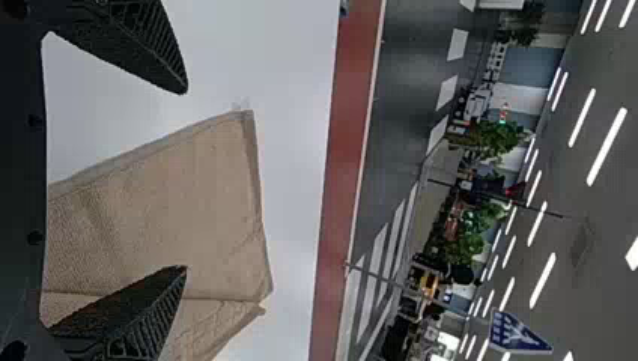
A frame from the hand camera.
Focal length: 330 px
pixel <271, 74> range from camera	0.41 m
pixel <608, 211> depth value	4.31 m
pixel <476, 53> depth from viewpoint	9.07 m
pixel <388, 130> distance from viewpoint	3.88 m
